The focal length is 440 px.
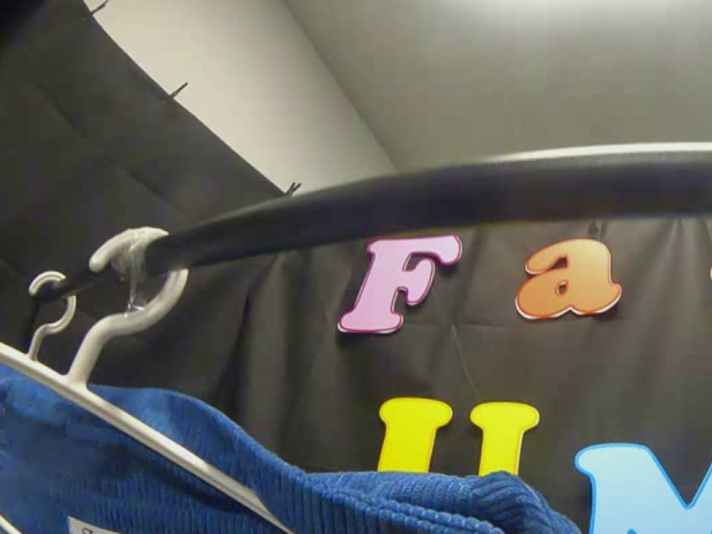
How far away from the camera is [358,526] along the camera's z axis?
0.362ft

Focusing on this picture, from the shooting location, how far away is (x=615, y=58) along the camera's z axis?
1.525 meters

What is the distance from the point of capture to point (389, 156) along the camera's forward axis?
2.673 metres

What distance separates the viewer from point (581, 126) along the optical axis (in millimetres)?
1920

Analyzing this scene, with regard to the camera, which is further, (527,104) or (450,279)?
(527,104)

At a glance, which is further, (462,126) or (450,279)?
(462,126)

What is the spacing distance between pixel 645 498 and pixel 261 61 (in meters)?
2.238

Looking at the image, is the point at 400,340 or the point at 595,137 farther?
the point at 595,137

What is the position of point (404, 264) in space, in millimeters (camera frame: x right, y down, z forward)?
(119, -7, 1066)

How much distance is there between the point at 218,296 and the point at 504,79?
168.3cm

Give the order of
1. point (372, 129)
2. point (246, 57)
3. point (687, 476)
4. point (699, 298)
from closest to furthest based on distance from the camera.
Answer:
1. point (687, 476)
2. point (699, 298)
3. point (246, 57)
4. point (372, 129)

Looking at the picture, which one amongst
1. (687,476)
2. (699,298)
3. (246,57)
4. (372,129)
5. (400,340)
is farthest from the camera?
(372,129)

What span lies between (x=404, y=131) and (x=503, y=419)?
2.137 metres

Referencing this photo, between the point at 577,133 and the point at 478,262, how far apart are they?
4.928ft

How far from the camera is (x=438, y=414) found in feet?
2.371

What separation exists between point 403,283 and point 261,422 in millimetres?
479

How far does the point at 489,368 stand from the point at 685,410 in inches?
14.25

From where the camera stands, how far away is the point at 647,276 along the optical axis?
28.87 inches

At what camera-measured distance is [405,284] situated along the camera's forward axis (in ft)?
3.316

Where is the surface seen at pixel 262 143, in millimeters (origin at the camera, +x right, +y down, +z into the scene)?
(-473, -622, 1909)

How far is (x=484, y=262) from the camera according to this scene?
0.976 m

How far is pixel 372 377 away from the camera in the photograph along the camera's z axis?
85.7 centimetres

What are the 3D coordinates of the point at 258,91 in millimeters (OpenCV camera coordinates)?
(-541, -903, 1862)
